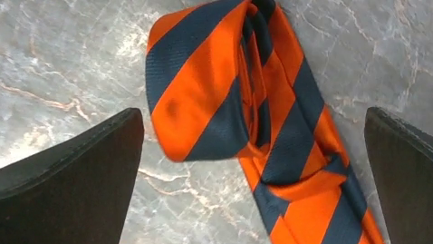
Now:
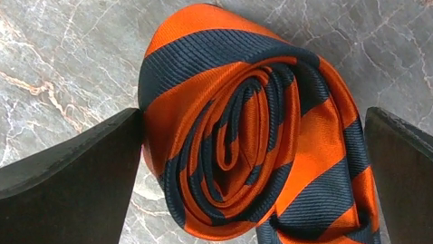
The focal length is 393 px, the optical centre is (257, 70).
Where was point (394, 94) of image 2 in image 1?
[339, 50]
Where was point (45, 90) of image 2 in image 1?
[74, 105]
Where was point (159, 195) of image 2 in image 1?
[174, 175]
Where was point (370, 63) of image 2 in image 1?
[313, 29]
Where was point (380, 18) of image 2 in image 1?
out of view
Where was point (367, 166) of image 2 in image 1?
[323, 107]
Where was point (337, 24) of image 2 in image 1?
[279, 3]
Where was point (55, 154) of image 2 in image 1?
on the gripper
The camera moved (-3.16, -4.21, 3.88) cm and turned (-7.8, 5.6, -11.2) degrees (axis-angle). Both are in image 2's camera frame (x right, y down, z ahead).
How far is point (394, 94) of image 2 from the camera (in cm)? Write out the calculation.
Match in image 1: (339, 50)
Lens distortion: small
With the camera's turn undone = (339, 50) rotated by (7.8, -5.6, 11.2) degrees = (308, 9)
Parallax in x = 308 − 394 = -86 px
Pixels from centre = 308 − 257 = 51 px
Depth = (focal length × move right − pixels from centre × move ahead) / parallax = (393 × (-3.16) − 51 × 3.88) / (-86) = (-1241.88 − 197.88) / (-86) = -1439.76 / (-86) = 16.7 cm
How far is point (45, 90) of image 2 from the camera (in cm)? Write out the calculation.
Match in image 1: (74, 105)
Lens distortion: small
With the camera's turn undone = (74, 105) rotated by (7.8, -5.6, 11.2) degrees = (26, 10)
Parallax in y = 10 − 90 = -80 px
Pixels from centre = 10 − 70 = -60 px
Depth = (focal length × move down − pixels from centre × move ahead) / parallax = (393 × (-4.21) − (-60) × 3.88) / (-80) = (-1654.53 − (-232.8)) / (-80) = -1421.73 / (-80) = 17.8 cm
